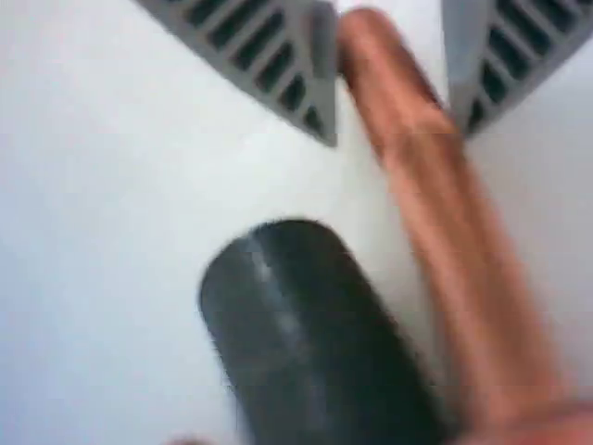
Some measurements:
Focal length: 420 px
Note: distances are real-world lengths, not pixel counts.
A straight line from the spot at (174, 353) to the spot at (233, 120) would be 2.8 inches long.
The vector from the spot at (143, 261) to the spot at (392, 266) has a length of 2.8 inches.
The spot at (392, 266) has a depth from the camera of 5.1 inches.
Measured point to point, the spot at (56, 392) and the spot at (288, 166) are 3.8 inches apart.
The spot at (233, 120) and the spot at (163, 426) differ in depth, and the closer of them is the spot at (233, 120).
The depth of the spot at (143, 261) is 4.4 inches.
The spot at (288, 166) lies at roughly 4.3 inches from the camera.
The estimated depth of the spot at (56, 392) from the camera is 4.9 inches.
